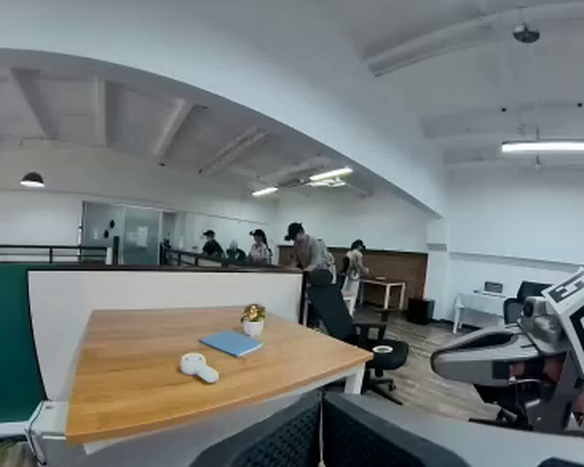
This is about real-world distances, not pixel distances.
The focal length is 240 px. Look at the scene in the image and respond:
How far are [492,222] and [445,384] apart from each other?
3249 mm

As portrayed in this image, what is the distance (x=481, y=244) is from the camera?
3.634m

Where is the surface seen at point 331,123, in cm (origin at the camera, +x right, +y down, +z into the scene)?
(35.7, -106.4, 224.2)

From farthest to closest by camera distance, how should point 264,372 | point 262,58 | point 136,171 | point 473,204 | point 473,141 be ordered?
point 136,171, point 473,204, point 473,141, point 262,58, point 264,372

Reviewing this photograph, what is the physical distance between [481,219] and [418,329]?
92.44 inches

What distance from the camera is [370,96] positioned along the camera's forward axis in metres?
2.685

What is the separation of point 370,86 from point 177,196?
605.0 cm

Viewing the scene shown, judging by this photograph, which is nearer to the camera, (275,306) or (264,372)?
(264,372)

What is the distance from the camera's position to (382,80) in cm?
280.1

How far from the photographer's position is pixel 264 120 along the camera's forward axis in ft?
6.234

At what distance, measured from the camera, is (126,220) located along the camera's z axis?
20.757 feet

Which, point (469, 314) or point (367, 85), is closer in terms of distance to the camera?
point (367, 85)

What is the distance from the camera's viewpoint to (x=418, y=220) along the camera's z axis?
190.19 inches

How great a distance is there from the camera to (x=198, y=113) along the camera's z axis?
4.410 meters

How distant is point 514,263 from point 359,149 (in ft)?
11.339

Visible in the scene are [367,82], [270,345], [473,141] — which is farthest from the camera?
[473,141]

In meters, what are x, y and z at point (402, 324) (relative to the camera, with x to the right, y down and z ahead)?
(2.034, 1.642, 3.924)

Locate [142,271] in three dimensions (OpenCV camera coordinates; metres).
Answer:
(-0.841, 0.192, 1.247)

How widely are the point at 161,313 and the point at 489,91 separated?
4.115m

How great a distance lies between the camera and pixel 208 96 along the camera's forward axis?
1590 mm

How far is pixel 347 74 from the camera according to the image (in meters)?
2.435

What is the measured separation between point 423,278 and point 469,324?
53.24 inches
